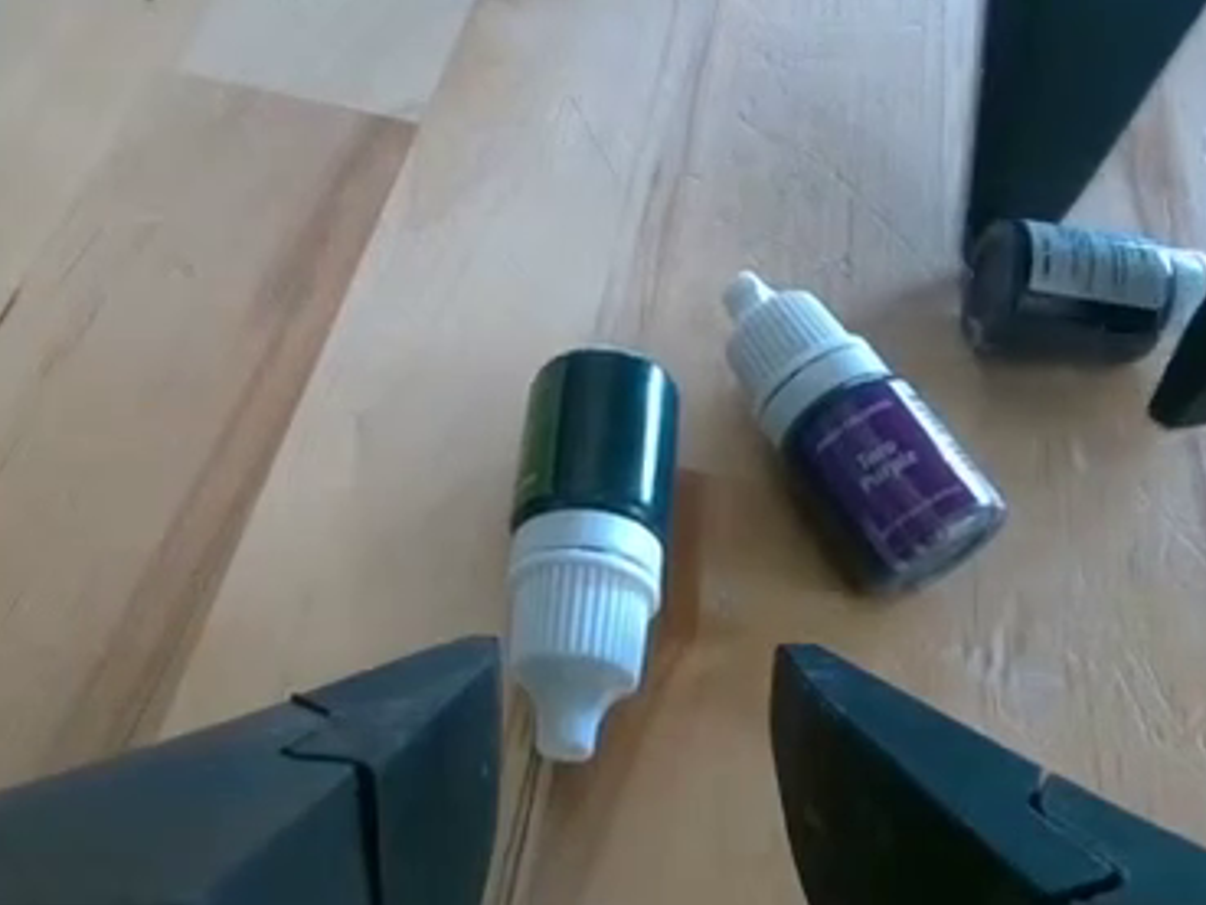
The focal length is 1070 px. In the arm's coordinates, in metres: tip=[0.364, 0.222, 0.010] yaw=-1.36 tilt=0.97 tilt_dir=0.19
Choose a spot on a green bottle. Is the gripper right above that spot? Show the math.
Green bottle: pixel (596, 524)
Where the gripper would land: (630, 750)
Offset right in the picture ~ -0.004 m
Offset up in the picture ~ 0.020 m
Picture right, in the arm's axes = (cos(yaw), sin(yaw)) = (cos(-1.36), sin(-1.36)) = (0.209, -0.978)
Picture up, in the arm's axes = (-sin(yaw), cos(yaw)) = (0.978, 0.209)
Move = offset right * picture right + offset up * picture up = -0.004 * (0.209, -0.978) + 0.020 * (0.978, 0.209) = (0.019, 0.008) m
Target = tip + move = (0.364, 0.222) + (0.019, 0.008) = (0.383, 0.230) m
Length of the move = sqrt(0.019**2 + 0.008**2) = 0.021 m
Lined up (within 0.02 m)? 0.021 >= 0.02, so no
